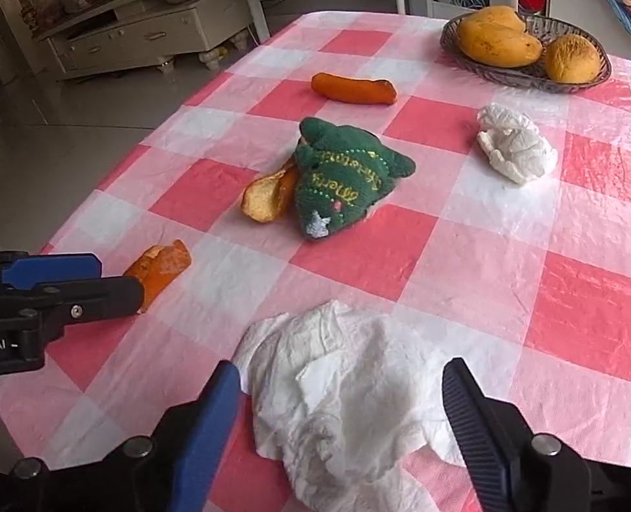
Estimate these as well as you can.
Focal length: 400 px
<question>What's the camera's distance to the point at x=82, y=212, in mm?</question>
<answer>It's roughly 259 mm from the lens.</answer>
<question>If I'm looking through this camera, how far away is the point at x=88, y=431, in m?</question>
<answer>It's roughly 0.152 m from the lens.</answer>
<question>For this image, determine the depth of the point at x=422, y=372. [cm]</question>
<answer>About 14.5 cm from the camera.</answer>
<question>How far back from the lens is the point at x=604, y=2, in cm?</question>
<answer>It's 67.7 cm away.</answer>
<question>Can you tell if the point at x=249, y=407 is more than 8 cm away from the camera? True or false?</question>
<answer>True</answer>
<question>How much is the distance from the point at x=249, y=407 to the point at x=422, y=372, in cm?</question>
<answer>Just about 6.9 cm.</answer>
